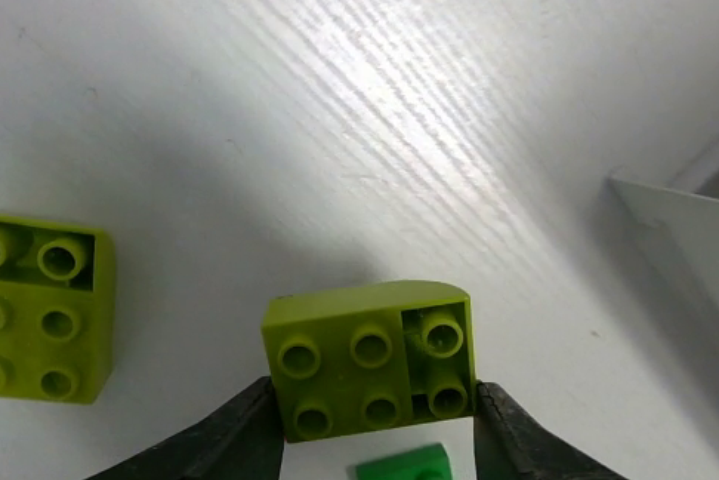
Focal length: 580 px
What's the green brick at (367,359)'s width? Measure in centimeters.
~4.7 centimeters
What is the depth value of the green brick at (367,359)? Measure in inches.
~5.2 inches
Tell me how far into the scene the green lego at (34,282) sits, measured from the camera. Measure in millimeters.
~139 millimeters
